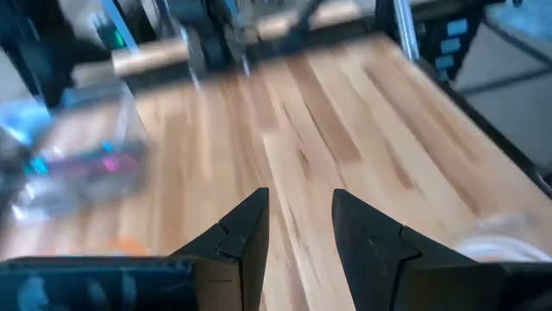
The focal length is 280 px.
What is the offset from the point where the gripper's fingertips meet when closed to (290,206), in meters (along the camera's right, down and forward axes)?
(0.006, 0.045, 0.265)

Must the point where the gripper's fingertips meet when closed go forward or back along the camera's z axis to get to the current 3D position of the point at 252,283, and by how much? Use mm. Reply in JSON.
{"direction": "back", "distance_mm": 38}

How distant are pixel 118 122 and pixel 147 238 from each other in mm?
270

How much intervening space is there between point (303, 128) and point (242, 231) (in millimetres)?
402

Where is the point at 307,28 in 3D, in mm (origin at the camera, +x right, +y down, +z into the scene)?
(61, -268, 578)

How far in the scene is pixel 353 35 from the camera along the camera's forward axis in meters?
0.61

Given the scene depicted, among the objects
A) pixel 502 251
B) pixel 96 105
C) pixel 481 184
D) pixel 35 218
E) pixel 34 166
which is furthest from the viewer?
pixel 96 105

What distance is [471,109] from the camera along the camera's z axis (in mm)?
446

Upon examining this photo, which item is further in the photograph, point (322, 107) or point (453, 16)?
point (453, 16)

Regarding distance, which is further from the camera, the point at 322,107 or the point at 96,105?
the point at 96,105

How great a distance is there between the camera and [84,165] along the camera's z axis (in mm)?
448

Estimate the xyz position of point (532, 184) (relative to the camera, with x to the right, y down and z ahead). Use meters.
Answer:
(0.323, 0.034, 0.350)

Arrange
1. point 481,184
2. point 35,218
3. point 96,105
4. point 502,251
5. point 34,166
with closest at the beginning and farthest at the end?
point 502,251 < point 481,184 < point 35,218 < point 34,166 < point 96,105

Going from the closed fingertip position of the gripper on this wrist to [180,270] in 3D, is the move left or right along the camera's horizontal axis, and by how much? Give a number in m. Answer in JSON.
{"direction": "left", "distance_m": 0.022}

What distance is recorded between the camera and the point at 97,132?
1.701 ft

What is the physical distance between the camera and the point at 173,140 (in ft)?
1.58

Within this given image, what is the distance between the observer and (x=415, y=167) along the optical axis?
0.39m

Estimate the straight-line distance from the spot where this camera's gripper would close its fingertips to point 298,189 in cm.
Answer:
28.1

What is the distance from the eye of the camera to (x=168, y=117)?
522mm

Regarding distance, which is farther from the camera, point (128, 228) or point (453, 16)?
point (453, 16)

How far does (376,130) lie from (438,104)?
0.12m

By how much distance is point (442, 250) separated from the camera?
0.06 meters

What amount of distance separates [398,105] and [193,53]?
1.413 feet

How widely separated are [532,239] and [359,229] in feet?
1.17

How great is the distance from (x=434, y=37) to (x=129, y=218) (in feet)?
2.41

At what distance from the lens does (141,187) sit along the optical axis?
1.396 feet

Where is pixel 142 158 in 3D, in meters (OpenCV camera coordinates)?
(-0.225, 0.001, 0.463)
